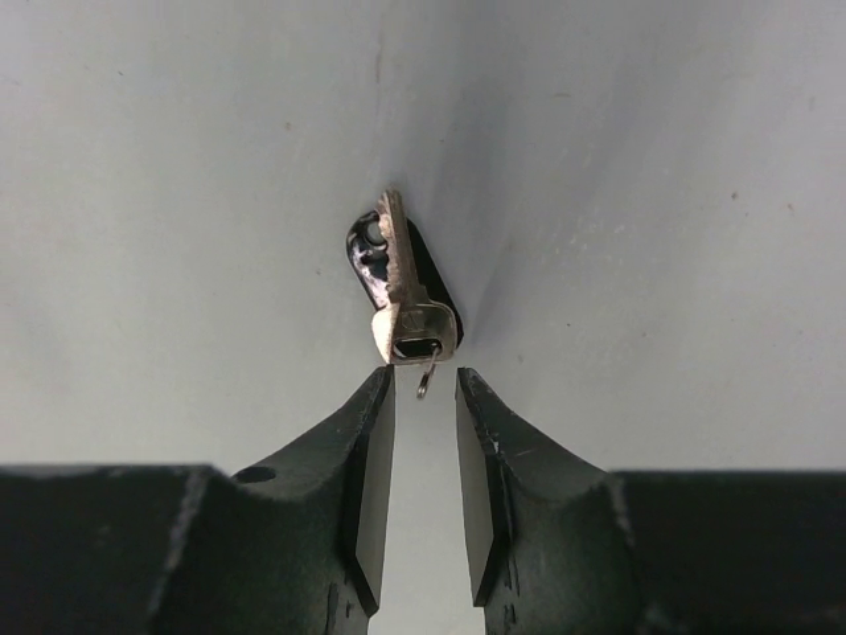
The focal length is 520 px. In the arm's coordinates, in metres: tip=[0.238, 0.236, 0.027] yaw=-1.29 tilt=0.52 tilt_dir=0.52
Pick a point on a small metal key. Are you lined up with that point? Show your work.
Small metal key: at (415, 323)
Where the gripper would land: (429, 365)
Gap right in the image ≈ -0.004 m
Gap up in the image ≈ 0.014 m
Image right, in the arm's axes = (cos(yaw), sin(yaw)) = (cos(-1.29), sin(-1.29)) = (0.277, -0.961)
Image up, in the arm's axes = (-sin(yaw), cos(yaw)) = (0.961, 0.277)
Move = gap right × image right + gap up × image up = -0.004 × (0.277, -0.961) + 0.014 × (0.961, 0.277) = (0.012, 0.008) m
New position = tip + move = (0.238, 0.236) + (0.012, 0.008) = (0.250, 0.244) m
Length of the move = √(0.012² + 0.008²) = 0.014 m
Lined up (within 0.02 m)? 0.014 < 0.02, so yes
